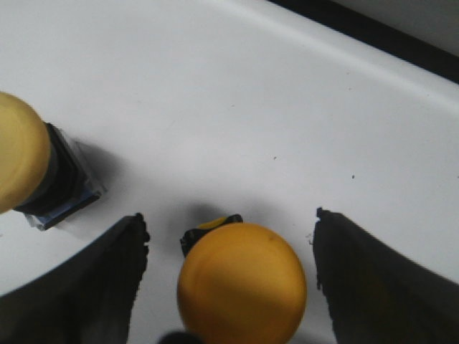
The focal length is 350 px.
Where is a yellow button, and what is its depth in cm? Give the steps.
Location: (242, 284)
Opposite edges: (178, 279), (305, 279)
Size in the image = 305 - 178 = 127 px
Physical size ~ 3.8 cm
Depth = focal length * physical size / size in the image = 350 * 3.8 / 127 = 10.5 cm
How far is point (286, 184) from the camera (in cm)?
18.7
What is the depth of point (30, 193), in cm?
10.5
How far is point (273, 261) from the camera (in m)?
0.105
